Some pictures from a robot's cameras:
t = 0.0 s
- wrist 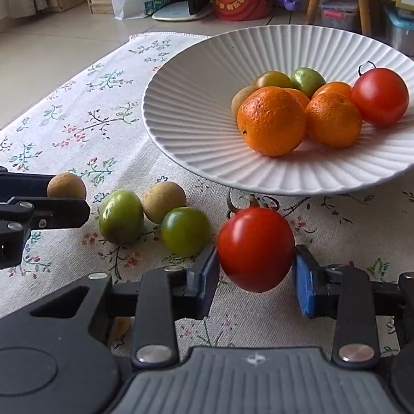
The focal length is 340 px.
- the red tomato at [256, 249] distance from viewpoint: 4.7 in
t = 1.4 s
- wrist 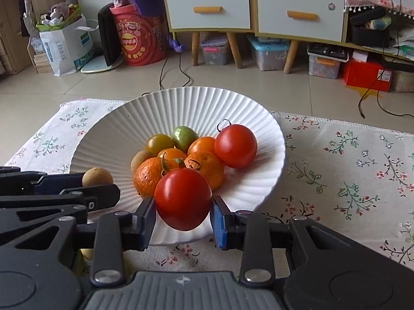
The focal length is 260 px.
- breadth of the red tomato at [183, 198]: 1.2 in
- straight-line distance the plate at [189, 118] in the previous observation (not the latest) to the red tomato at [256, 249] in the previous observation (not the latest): 5.0 in
